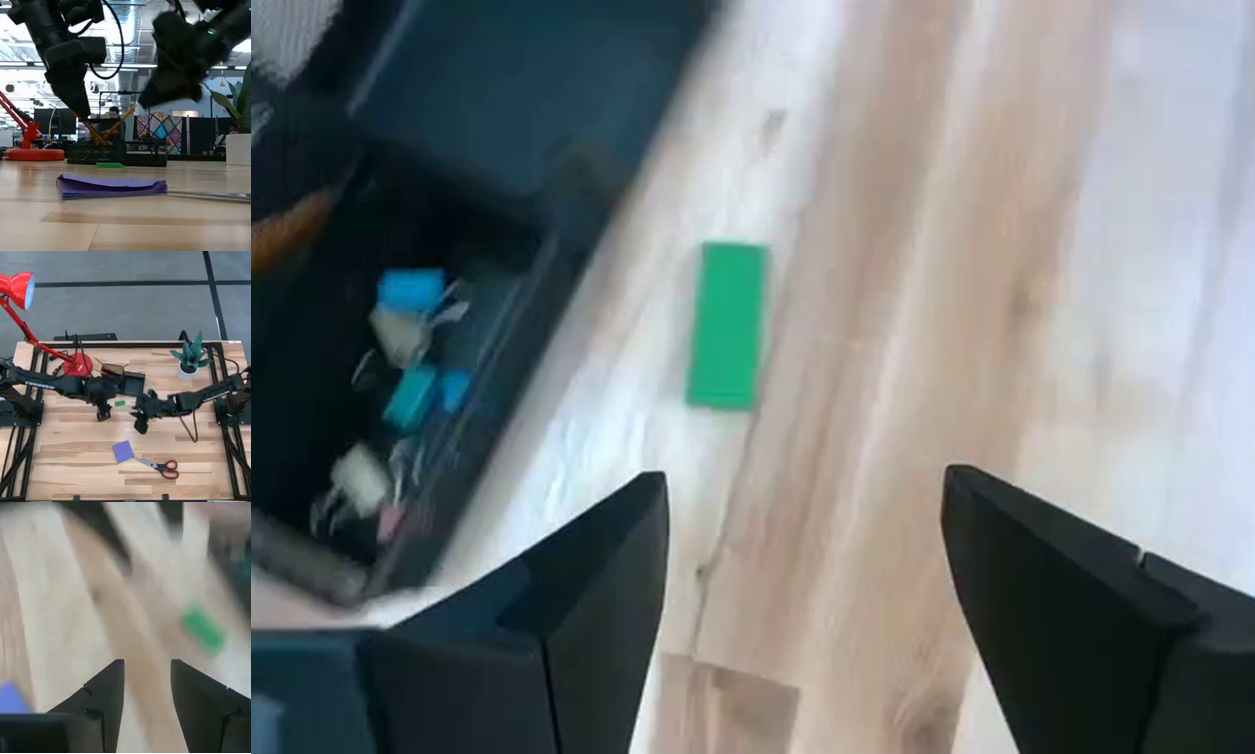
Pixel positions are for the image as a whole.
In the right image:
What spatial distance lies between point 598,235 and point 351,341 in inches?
2.96

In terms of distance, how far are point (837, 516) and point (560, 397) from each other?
0.087 m

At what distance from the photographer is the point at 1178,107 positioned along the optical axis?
0.210m

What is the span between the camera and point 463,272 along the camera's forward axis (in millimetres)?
197

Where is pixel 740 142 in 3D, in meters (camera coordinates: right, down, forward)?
(-0.004, -0.071, 0.207)

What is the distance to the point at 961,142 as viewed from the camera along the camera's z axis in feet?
0.682

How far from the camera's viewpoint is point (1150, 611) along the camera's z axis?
61 millimetres

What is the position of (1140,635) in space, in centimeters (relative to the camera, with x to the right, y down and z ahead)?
(3.5, 2.3, 6.0)

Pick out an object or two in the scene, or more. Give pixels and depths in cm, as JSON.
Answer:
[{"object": "green eraser", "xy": [726, 323], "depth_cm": 19.5}]

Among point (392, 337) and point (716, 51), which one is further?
point (716, 51)

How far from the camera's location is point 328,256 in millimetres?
183

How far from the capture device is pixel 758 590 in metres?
0.190

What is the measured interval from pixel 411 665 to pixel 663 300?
0.547 feet

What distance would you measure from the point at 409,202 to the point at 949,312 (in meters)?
0.159

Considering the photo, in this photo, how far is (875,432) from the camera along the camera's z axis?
7.72 inches

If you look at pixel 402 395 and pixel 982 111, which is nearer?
pixel 402 395

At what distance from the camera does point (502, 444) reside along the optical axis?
0.194m
